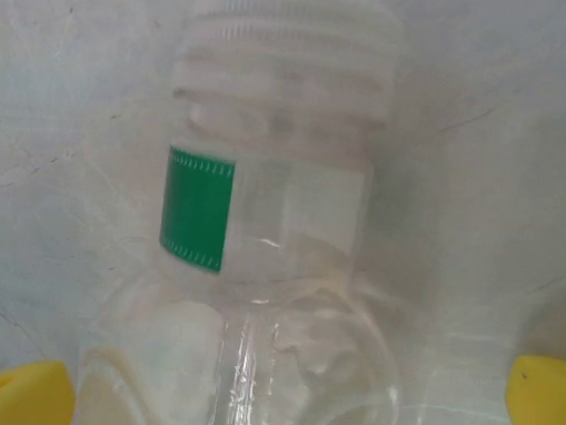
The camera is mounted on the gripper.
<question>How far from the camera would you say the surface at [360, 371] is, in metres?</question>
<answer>It's about 0.114 metres away.</answer>
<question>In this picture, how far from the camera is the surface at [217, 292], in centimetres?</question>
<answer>Roughly 13.0 centimetres.</answer>
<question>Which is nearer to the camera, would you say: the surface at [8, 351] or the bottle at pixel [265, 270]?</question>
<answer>The bottle at pixel [265, 270], it seems.</answer>
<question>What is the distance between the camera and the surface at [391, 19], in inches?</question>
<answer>4.1 inches or so.</answer>
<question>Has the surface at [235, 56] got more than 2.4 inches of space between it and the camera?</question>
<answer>Yep.</answer>
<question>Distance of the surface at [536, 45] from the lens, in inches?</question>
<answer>I'd estimate 3.5 inches.</answer>
